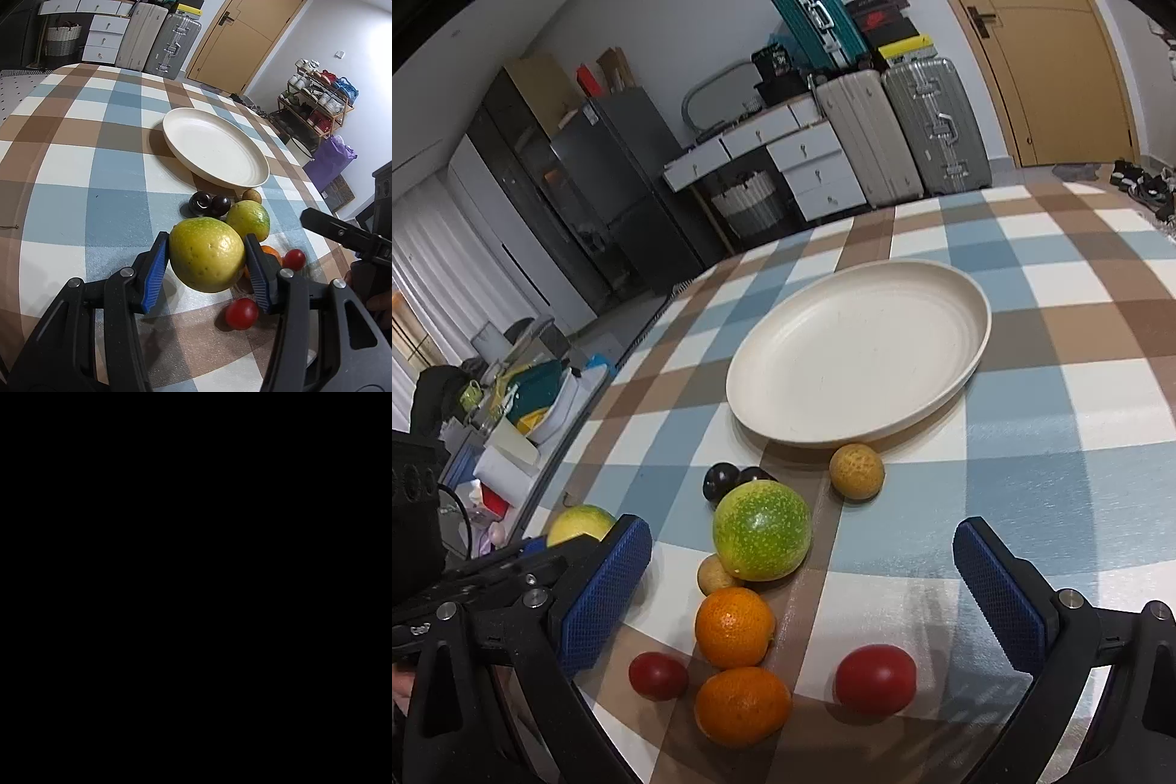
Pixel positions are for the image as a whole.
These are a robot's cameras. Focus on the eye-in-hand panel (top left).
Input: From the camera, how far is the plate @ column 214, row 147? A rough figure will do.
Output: about 32 centimeters
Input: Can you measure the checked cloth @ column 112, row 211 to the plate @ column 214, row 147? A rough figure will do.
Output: about 21 centimeters
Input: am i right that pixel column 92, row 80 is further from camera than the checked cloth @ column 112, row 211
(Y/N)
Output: Y
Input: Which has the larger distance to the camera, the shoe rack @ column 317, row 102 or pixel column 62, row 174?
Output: the shoe rack @ column 317, row 102
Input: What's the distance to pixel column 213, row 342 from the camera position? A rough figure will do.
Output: about 13 centimeters
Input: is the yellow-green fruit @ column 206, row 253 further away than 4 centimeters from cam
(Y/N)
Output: Y
